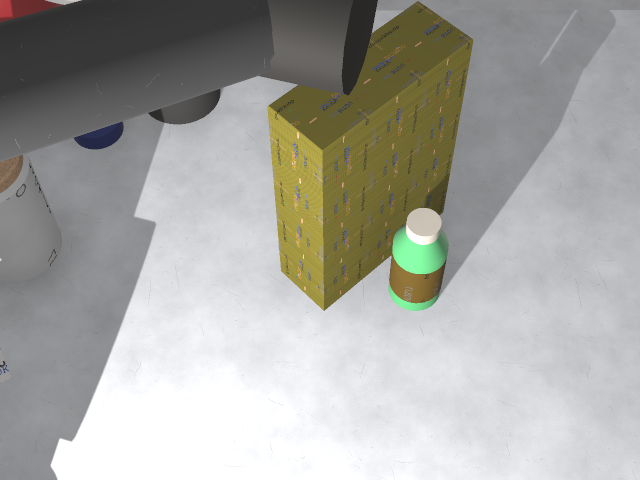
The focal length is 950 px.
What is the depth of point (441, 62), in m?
0.74
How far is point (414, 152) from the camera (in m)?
0.81
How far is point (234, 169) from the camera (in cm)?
99.3
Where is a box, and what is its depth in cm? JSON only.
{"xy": [367, 153], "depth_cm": 75.1}
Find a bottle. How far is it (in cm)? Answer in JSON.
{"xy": [418, 261], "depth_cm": 83.0}
